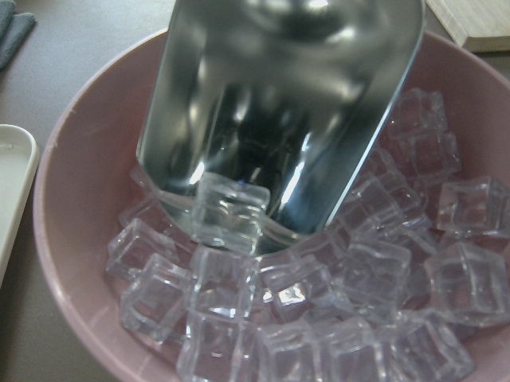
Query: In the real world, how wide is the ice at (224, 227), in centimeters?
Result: 3.2 cm.
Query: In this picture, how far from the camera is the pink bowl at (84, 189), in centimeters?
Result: 17.7 cm.
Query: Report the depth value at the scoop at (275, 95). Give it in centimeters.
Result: 16.2 cm.
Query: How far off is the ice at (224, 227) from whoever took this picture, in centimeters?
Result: 16.7 cm.
